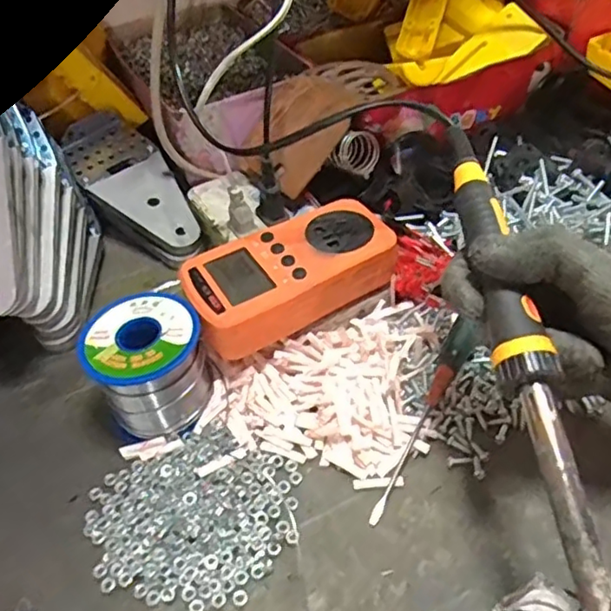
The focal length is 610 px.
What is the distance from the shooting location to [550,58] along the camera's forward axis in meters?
0.519

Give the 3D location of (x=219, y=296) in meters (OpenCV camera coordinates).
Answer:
(-0.049, -0.005, 0.347)

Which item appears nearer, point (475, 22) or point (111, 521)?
point (111, 521)

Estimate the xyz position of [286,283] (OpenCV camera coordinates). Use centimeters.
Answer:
(-1.1, -1.3, 35.1)

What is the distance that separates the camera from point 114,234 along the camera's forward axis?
1.668ft

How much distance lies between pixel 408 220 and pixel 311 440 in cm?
20.0

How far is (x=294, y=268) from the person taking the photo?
0.355 meters

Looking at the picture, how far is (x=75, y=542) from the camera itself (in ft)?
1.038

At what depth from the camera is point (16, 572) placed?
307 millimetres

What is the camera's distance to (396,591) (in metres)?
0.288

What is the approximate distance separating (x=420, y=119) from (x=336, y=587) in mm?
355

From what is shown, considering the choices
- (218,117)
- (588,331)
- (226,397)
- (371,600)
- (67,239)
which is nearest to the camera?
(588,331)

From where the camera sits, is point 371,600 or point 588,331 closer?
point 588,331

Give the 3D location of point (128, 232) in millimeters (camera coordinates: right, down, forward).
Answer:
(-144, -60, 497)

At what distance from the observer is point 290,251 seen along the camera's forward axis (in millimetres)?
367

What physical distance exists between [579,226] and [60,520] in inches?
14.82

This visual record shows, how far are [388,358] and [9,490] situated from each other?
0.229 m

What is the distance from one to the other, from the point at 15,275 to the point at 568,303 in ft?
0.961

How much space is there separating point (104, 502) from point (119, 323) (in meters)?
0.098

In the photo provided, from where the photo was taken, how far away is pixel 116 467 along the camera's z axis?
34.6cm

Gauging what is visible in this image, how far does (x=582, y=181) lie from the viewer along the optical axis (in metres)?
0.454

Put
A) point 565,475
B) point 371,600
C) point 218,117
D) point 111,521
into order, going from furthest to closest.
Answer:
point 218,117 > point 111,521 > point 371,600 > point 565,475

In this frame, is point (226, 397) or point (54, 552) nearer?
point (54, 552)
